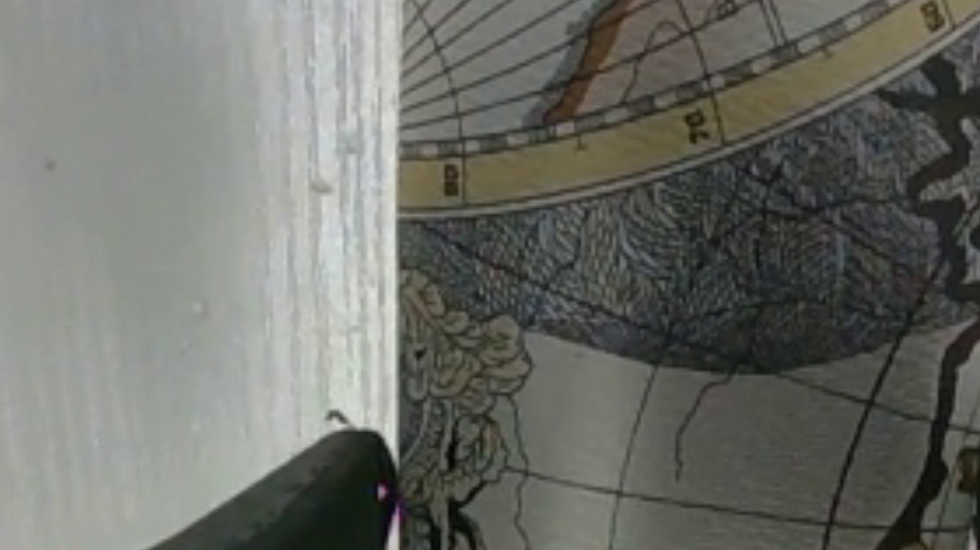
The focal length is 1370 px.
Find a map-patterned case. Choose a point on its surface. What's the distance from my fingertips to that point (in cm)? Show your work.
Where the fingertips would meet: pixel (679, 457), depth ≈ 14.9 cm
Map-patterned case: pixel (715, 19), depth ≈ 12.0 cm
Forward = object depth - fingertip depth = 12.0 - 14.9 = -2.9 cm
Right of the fingertips ≈ 0.4 cm
Down from the fingertips ≈ -4.2 cm
Straight-line distance = √(forward² + right² + down²) = √((-2.9)² + 0.4² + (-4.2)²) = 5.1 cm
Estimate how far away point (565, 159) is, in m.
0.12
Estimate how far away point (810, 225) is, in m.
0.12
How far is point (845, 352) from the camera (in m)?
0.13
